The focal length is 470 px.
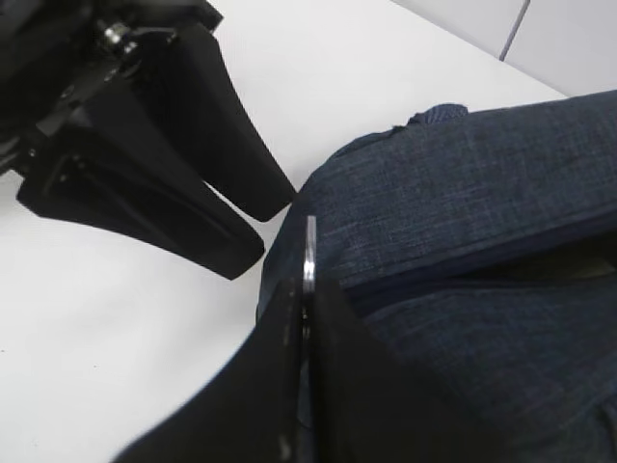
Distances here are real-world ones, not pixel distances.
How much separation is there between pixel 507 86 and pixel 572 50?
7.4 cm

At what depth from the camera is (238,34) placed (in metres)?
0.57

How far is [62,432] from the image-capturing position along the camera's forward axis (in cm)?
27.7

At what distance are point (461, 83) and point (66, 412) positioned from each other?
1.552 ft

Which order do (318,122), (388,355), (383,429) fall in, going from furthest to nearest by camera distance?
(318,122), (388,355), (383,429)

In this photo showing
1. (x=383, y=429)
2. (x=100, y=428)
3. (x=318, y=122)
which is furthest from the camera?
(x=318, y=122)

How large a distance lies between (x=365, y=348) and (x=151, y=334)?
267 mm

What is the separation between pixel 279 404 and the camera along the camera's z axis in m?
0.07

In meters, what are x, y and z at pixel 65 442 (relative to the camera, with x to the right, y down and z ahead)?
(-0.141, 0.131, 0.273)

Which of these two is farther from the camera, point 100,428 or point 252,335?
point 100,428

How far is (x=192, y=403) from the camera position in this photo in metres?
0.07

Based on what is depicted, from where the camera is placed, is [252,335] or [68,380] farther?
[68,380]

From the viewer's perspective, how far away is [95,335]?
1.039 feet

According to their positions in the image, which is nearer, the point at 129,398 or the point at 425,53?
the point at 129,398

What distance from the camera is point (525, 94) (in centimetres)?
51.7

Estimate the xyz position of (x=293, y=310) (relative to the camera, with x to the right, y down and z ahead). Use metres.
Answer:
(-0.004, 0.020, 0.099)

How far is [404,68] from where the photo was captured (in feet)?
1.77

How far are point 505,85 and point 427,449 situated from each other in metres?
0.54

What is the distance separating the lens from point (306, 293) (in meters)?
0.11

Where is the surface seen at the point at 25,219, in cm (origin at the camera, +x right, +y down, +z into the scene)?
(-22.6, 0.4, 37.8)

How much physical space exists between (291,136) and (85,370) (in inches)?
10.37

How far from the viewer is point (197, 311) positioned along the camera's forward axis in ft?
1.08

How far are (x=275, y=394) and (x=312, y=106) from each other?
43.8 centimetres
